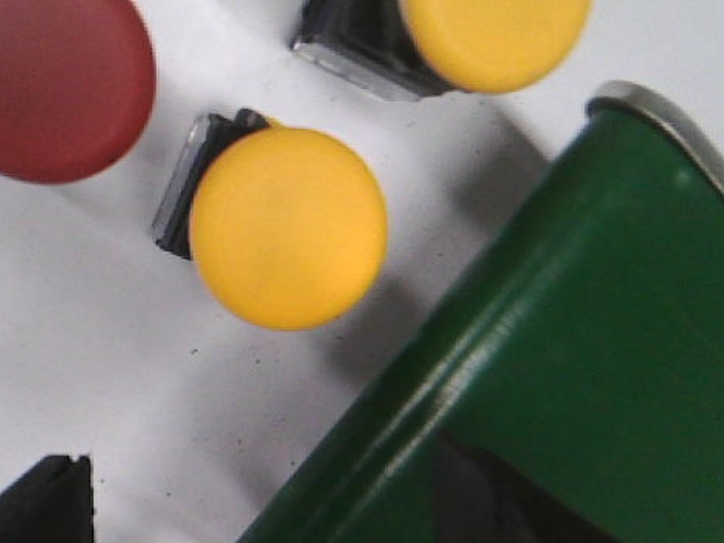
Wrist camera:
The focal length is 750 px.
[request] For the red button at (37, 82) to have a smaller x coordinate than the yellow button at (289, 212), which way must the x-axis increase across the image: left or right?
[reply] right
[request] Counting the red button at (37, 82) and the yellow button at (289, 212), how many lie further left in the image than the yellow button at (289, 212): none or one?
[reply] one
